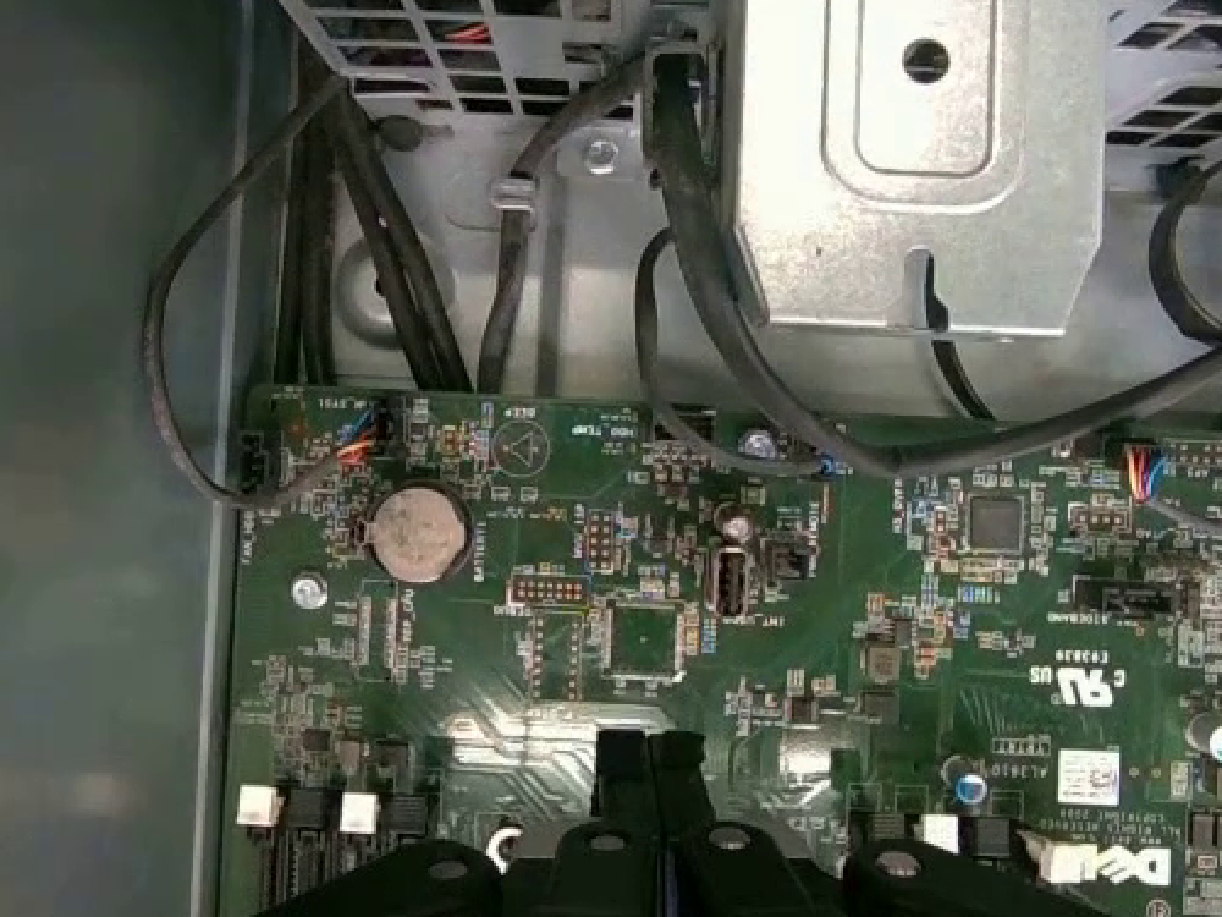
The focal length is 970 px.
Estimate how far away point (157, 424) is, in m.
0.172
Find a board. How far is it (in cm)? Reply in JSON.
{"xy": [624, 632], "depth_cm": 20.7}
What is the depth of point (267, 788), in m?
0.190
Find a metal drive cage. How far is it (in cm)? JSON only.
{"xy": [922, 94], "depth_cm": 12.7}
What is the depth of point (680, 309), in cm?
22.2
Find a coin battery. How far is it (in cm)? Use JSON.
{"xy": [421, 526], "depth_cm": 20.3}
